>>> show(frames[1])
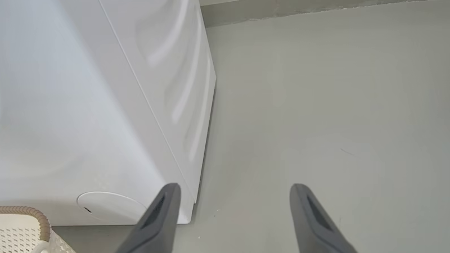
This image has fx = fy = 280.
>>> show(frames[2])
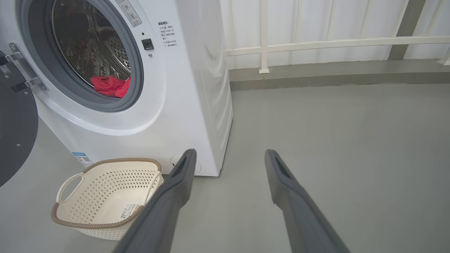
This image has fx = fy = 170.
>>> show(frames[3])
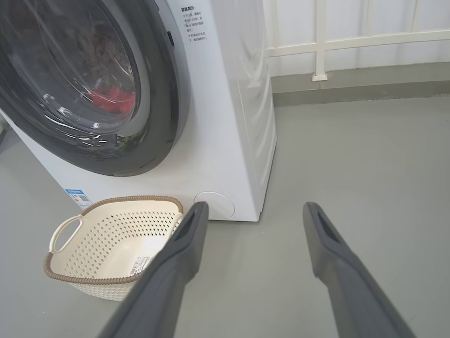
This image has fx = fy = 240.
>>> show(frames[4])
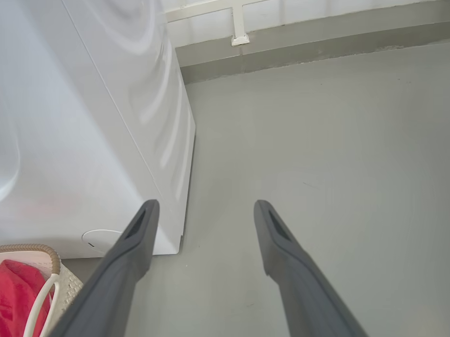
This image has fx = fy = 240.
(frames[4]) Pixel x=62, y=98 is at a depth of 19.3 cm.
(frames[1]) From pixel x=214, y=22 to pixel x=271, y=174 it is 58.1 cm.
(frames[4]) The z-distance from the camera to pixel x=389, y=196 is 46.5 cm.
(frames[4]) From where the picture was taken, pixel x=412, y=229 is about 41.8 cm away.
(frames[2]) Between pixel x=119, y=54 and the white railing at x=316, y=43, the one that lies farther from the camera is the white railing at x=316, y=43.
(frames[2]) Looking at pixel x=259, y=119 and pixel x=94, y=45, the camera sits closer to pixel x=94, y=45.
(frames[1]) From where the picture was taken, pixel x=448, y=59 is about 59.8 cm away.
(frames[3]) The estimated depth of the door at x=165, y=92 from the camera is 38.1 cm.
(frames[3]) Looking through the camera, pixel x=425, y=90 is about 85.7 cm away.
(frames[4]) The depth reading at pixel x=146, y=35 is 36.0 cm.
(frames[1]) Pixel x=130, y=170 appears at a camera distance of 32.2 cm.
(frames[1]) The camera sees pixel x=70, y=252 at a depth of 38.0 cm.
